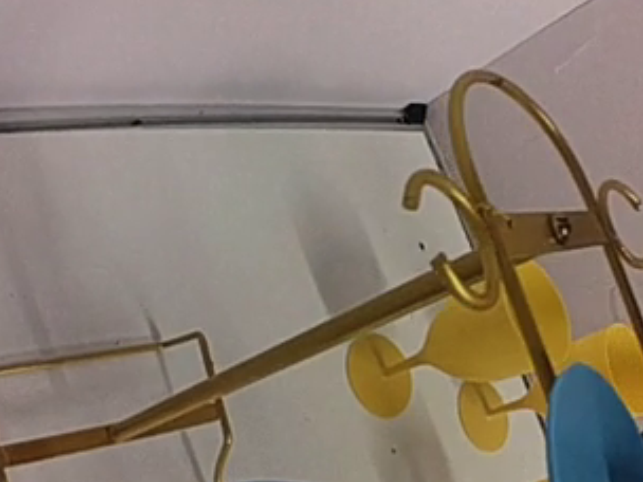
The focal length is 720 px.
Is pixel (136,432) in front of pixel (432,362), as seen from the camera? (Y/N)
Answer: Y
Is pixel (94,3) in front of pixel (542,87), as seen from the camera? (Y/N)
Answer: Y
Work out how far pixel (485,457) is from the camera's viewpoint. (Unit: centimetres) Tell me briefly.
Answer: About 65.1 centimeters.
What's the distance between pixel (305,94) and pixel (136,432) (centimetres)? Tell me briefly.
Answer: About 40.7 centimeters, straight-line.
